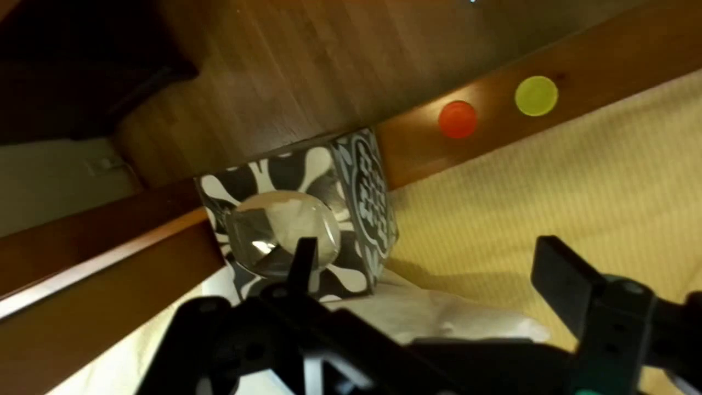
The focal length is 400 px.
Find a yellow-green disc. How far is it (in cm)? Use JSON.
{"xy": [537, 89], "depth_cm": 33.0}
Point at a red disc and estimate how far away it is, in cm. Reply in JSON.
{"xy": [457, 117], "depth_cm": 35.3}
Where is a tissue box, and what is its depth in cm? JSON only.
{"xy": [327, 169], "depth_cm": 26.4}
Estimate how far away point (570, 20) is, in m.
1.075
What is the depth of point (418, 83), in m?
1.227
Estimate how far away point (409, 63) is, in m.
1.219
